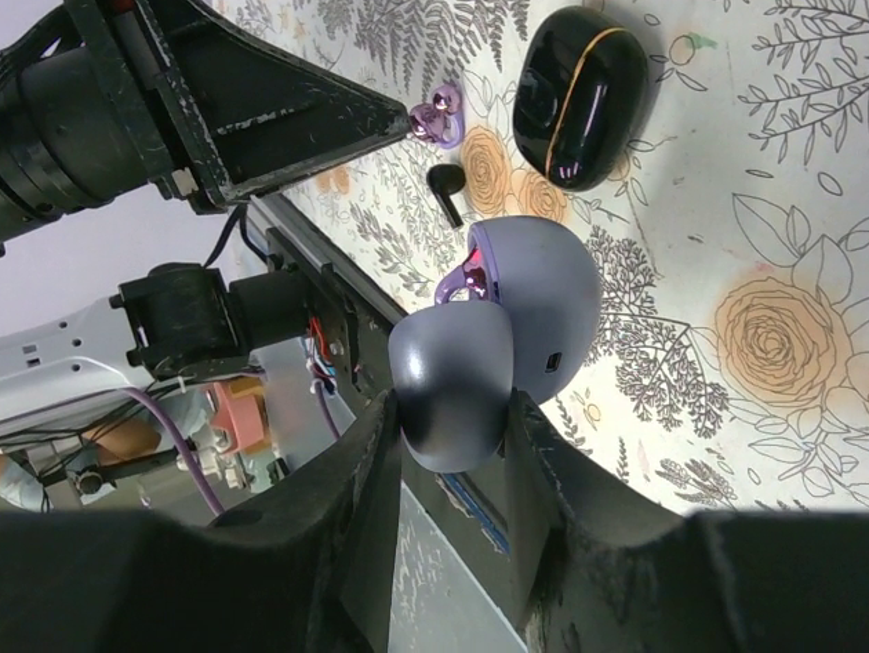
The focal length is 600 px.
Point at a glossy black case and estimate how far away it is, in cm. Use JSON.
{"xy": [578, 104], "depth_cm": 17.9}
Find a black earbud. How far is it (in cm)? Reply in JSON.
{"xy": [444, 176], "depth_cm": 27.8}
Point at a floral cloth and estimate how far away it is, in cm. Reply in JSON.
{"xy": [806, 224], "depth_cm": 15.4}
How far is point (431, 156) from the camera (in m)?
0.305
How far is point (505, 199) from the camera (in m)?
0.261
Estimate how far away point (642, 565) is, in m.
0.043
